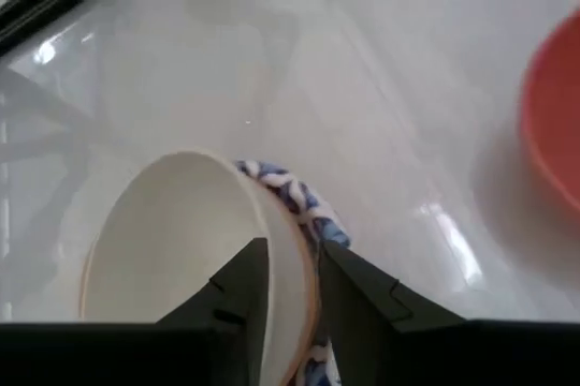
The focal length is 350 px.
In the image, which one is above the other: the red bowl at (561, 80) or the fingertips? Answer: The red bowl at (561, 80) appears above the fingertips in the image.
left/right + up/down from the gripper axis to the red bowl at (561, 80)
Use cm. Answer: The gripper should go 17.9 centimeters to the right and 4.7 centimeters up.
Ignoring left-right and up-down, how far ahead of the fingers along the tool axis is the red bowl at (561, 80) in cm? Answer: Around 13.2 centimeters to go.
